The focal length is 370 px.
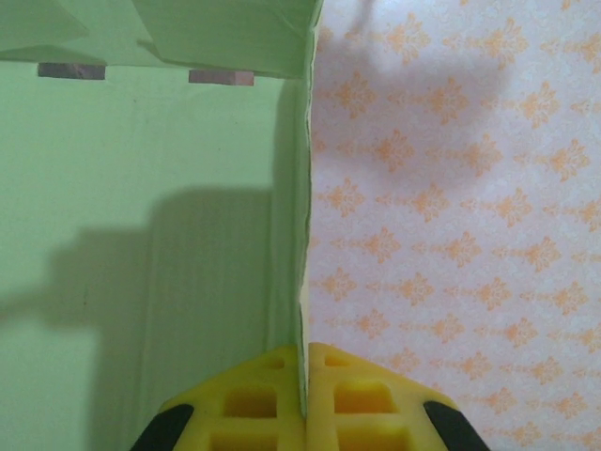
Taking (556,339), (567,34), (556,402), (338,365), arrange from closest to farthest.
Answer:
(338,365) < (567,34) < (556,339) < (556,402)

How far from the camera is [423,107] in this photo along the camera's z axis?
0.492m

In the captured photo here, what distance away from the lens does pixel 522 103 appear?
486mm

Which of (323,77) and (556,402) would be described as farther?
(556,402)

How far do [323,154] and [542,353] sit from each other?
1.642 feet

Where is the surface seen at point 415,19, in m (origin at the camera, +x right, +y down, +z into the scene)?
(0.140, -0.255, 0.457)

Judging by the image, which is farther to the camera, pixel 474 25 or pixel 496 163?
pixel 496 163

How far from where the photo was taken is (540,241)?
54.8cm

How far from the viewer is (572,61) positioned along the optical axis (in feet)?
1.530

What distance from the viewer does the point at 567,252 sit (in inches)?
21.71

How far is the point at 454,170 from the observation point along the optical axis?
1.701 ft

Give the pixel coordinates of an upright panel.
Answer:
(141, 235)

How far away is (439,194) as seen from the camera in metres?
0.531

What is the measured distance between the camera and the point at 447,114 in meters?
0.493

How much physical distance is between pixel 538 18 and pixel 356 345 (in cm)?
53.3

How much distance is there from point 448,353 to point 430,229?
0.232m

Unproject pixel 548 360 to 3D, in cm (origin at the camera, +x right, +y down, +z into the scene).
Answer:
(41.6, 23.4, 61.8)

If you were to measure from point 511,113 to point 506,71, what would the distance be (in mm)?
54
